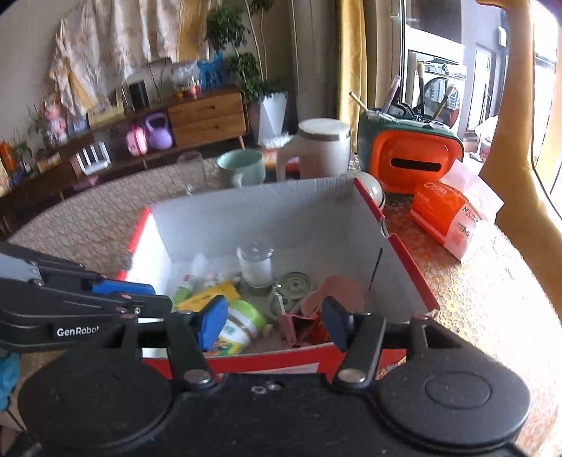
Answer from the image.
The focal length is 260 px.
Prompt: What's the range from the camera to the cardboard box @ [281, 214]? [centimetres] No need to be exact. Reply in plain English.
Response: Looks like 34 centimetres.

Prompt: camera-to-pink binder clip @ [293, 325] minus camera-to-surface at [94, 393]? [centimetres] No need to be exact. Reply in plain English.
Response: Around 19 centimetres deeper.

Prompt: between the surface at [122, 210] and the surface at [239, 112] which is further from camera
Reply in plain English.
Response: I think the surface at [239, 112].

